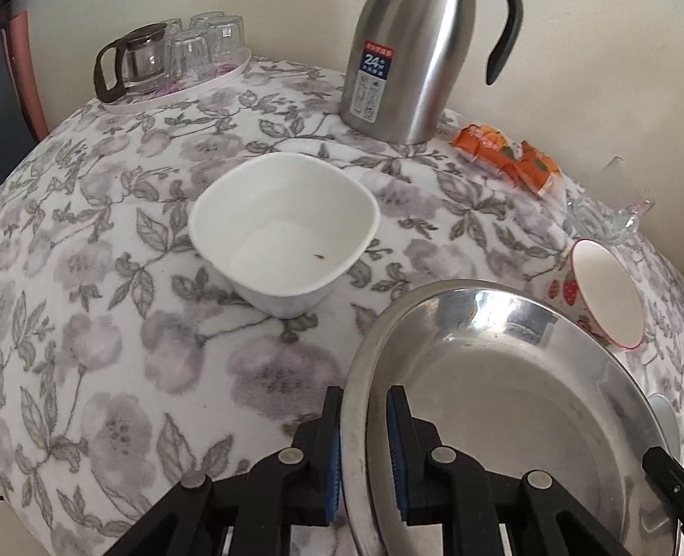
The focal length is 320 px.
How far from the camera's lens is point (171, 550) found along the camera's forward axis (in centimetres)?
3.9

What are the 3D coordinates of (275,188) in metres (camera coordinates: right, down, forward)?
(-0.051, -0.069, 0.234)

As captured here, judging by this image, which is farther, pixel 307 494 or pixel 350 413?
pixel 350 413

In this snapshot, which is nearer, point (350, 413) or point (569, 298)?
point (350, 413)

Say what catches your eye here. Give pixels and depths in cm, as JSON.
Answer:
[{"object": "steel basin", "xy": [508, 403], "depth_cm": 15.1}, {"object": "flask", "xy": [414, 47], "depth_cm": 25.2}]

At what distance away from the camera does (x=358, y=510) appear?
7.8 cm

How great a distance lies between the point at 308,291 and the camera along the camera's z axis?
0.540ft

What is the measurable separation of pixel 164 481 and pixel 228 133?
34.4cm

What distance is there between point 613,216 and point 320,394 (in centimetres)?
38.1

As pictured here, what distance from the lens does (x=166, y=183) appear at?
26.7 centimetres

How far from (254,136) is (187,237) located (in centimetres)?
15.3

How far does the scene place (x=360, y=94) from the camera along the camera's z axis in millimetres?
318

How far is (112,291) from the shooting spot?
208 millimetres

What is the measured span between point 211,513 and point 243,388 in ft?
0.447

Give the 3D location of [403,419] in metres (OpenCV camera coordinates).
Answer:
(0.020, 0.046, 0.094)

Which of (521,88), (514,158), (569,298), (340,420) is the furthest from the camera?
(521,88)

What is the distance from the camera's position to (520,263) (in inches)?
11.10

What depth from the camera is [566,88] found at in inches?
13.25
